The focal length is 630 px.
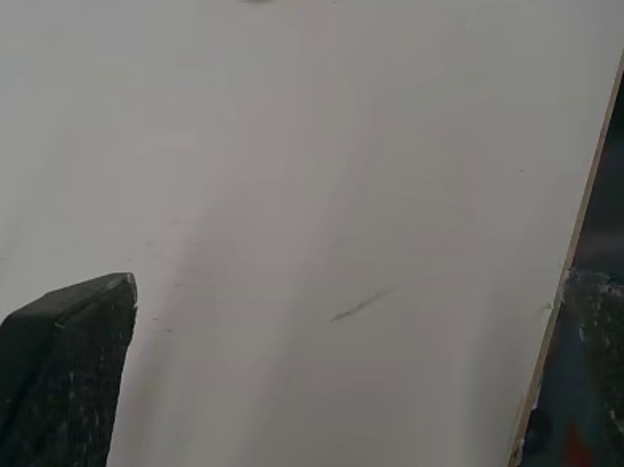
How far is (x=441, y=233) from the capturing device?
15.3cm

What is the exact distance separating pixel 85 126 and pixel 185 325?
6.7 cm

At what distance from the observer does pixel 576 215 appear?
0.155 m

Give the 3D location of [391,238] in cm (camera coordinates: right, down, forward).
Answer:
(1.9, 0.1, 15.3)

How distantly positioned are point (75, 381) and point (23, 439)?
0.044 feet

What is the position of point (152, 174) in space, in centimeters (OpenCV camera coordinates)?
(-4.2, -1.5, 16.3)

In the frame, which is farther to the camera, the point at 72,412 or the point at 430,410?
the point at 430,410

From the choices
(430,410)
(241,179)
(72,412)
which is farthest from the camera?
(241,179)

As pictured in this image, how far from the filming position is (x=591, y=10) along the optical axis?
0.189 m

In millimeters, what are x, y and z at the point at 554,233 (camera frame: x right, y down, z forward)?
(58, 0, 152)

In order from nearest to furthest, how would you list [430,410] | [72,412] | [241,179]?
[72,412] < [430,410] < [241,179]

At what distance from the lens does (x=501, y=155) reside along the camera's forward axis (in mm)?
164

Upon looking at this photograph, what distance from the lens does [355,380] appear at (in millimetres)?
137

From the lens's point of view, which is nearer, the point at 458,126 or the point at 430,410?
the point at 430,410

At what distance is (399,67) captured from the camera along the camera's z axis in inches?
7.03

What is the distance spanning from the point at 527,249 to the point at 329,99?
66 millimetres

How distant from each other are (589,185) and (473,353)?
5.5cm

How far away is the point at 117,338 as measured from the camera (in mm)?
95

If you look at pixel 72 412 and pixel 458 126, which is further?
pixel 458 126

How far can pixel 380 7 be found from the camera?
190 millimetres

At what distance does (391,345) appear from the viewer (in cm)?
14.1

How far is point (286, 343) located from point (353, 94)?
73 millimetres

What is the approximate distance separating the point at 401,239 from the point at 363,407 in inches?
1.63
